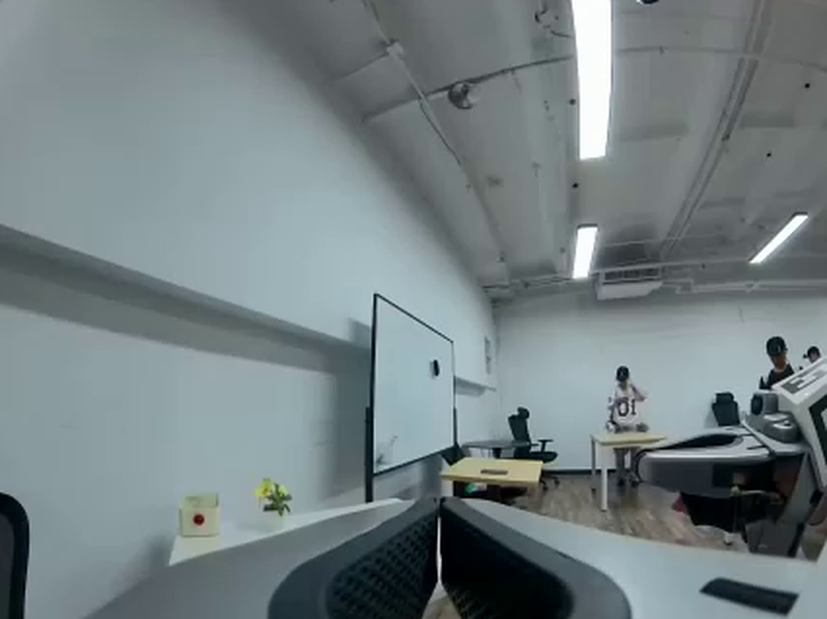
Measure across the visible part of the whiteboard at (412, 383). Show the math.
Real size ≈ 95.4 cm
Edges: (412, 316), (412, 462)
Apparent size = 462 − 316 = 146 px
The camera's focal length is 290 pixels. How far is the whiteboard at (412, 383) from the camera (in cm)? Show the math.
Depth = focal length × real size / apparent size = 290 × 95.4 / 146 = 189.5 cm
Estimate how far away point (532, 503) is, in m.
3.210
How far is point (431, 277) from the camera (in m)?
2.894
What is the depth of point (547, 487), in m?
3.842
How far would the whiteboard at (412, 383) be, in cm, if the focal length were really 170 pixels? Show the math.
Depth = focal length × real size / apparent size = 170 × 95.4 / 146 = 111.1 cm
